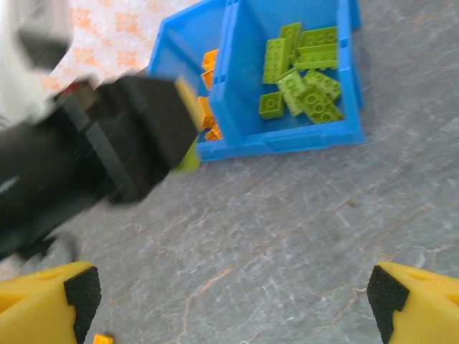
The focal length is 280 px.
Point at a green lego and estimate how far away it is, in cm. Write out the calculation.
Location: (271, 103)
Edges: (259, 107), (284, 103)
Span in pixels = √((284 − 259)² + (107 − 103)²) = 25 px
Physical span ≈ 3.7 cm
Distance = focal length × physical span / span in pixels = 280 × 3.7 / 25 = 41.4 cm
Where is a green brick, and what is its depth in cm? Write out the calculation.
Location: (290, 84)
Edges: (283, 98), (305, 86)
Span in pixels = √((305 − 283)² + (98 − 86)²) = 25 px
Physical span ≈ 3.5 cm
Distance = focal length × physical span / span in pixels = 280 × 3.5 / 25 = 39.2 cm
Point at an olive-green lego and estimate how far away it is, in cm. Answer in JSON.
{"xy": [328, 85], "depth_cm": 37.5}
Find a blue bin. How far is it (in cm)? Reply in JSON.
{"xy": [237, 26], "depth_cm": 37.3}
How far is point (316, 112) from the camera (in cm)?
35.0
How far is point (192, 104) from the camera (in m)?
0.182
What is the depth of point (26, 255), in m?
0.137
